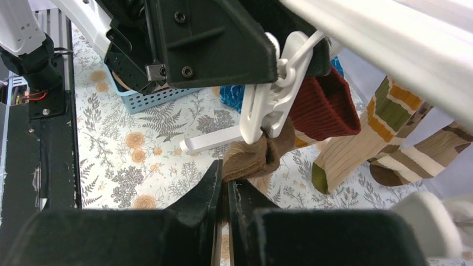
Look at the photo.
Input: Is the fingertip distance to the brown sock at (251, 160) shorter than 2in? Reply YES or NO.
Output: YES
